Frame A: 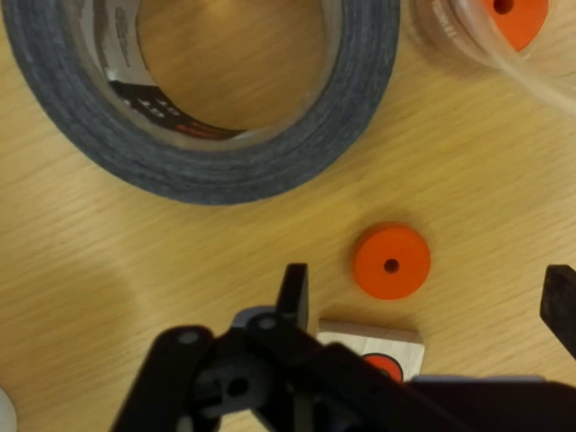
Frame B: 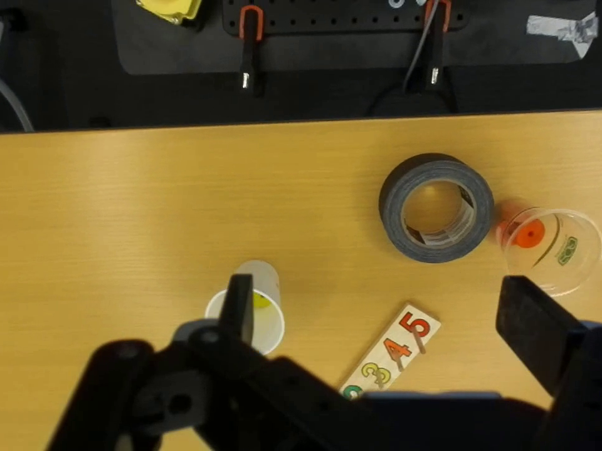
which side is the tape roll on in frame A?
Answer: Left.
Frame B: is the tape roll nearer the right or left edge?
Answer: Right.
